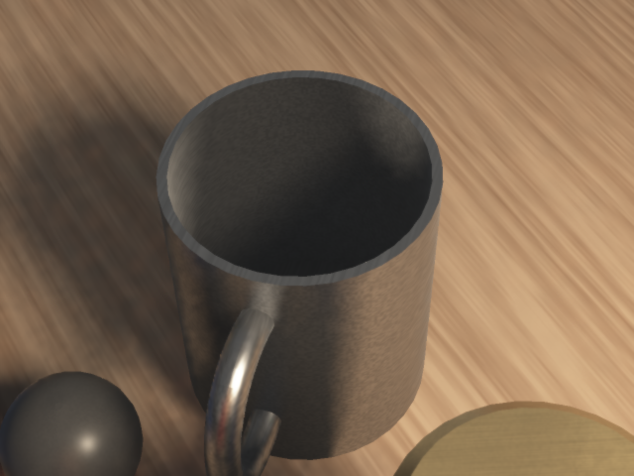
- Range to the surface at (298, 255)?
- 429 millimeters from the camera.
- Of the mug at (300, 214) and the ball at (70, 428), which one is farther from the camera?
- That's the mug.
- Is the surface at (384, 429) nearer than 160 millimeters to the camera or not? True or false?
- false
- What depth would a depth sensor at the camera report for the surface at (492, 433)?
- Depth: 254 millimeters.
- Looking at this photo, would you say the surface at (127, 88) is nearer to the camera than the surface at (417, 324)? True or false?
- false
